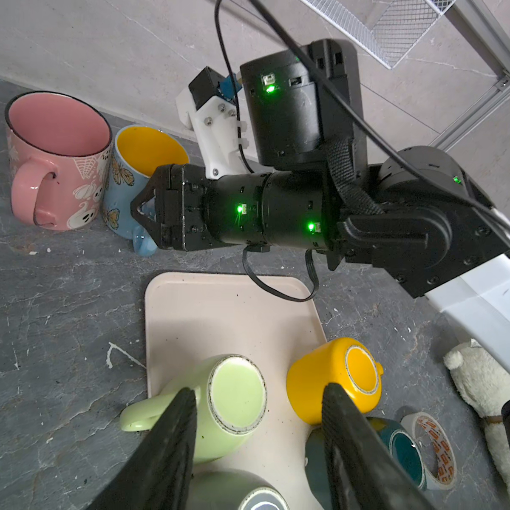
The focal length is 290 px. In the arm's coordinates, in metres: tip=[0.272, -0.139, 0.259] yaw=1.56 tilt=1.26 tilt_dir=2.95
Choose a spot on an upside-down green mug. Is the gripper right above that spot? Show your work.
Upside-down green mug: at (232, 397)
Going straight down, the gripper lands at: (118, 481)
Error right in the image: about 0.057 m
Error up in the image: about 0.046 m
Image right, in the arm's axes = (cos(yaw), sin(yaw)) = (cos(1.56), sin(1.56)) = (0.011, 1.000)
Image up, in the arm's axes = (-sin(yaw), cos(yaw)) = (-1.000, 0.011)
Move = error right * image right + error up * image up = 0.057 * (0.011, 1.000) + 0.046 * (-1.000, 0.011) = (-0.045, 0.058) m
Target = tip + move = (0.272, -0.139) + (-0.045, 0.058) = (0.227, -0.081) m
Distance to move = sqrt((-0.045)^2 + 0.058^2) = 0.073 m
Lined up (within 0.02 m)? 0.073 >= 0.02, so no
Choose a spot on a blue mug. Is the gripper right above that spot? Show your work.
Blue mug: at (140, 159)
Going straight down, the gripper lands at: (118, 481)
Error right in the image: about -0.081 m (measured parallel to the ground, though from here the point appears right of the landing spot)
Error up in the image: about 0.295 m
Image right, in the arm's axes = (cos(yaw), sin(yaw)) = (cos(1.56), sin(1.56)) = (0.011, 1.000)
Image up, in the arm's axes = (-sin(yaw), cos(yaw)) = (-1.000, 0.011)
Move = error right * image right + error up * image up = -0.081 * (0.011, 1.000) + 0.295 * (-1.000, 0.011) = (-0.296, -0.078) m
Target = tip + move = (0.272, -0.139) + (-0.296, -0.078) = (-0.024, -0.217) m
Distance to move = sqrt((-0.296)^2 + (-0.078)^2) = 0.306 m
Lined up (within 0.02 m)? 0.306 >= 0.02, so no
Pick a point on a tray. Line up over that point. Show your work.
Tray: at (228, 309)
Going straight down, the gripper lands at: (118, 481)
Error right in the image: about 0.089 m
Error up in the image: about 0.181 m
Image right, in the arm's axes = (cos(yaw), sin(yaw)) = (cos(1.56), sin(1.56)) = (0.011, 1.000)
Image up, in the arm's axes = (-sin(yaw), cos(yaw)) = (-1.000, 0.011)
Move = error right * image right + error up * image up = 0.089 * (0.011, 1.000) + 0.181 * (-1.000, 0.011) = (-0.180, 0.091) m
Target = tip + move = (0.272, -0.139) + (-0.180, 0.091) = (0.092, -0.048) m
Distance to move = sqrt((-0.180)^2 + 0.091^2) = 0.202 m
Lined up before moving (within 0.02 m)? 0.202 >= 0.02, so no
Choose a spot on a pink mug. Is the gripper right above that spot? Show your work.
Pink mug: at (56, 162)
Going straight down, the gripper lands at: (118, 481)
Error right in the image: about -0.139 m
Error up in the image: about 0.204 m
Image right, in the arm's axes = (cos(yaw), sin(yaw)) = (cos(1.56), sin(1.56)) = (0.011, 1.000)
Image up, in the arm's axes = (-sin(yaw), cos(yaw)) = (-1.000, 0.011)
Move = error right * image right + error up * image up = -0.139 * (0.011, 1.000) + 0.204 * (-1.000, 0.011) = (-0.206, -0.137) m
Target = tip + move = (0.272, -0.139) + (-0.206, -0.137) = (0.066, -0.276) m
Distance to move = sqrt((-0.206)^2 + (-0.137)^2) = 0.247 m
Lined up (within 0.02 m)? 0.247 >= 0.02, so no
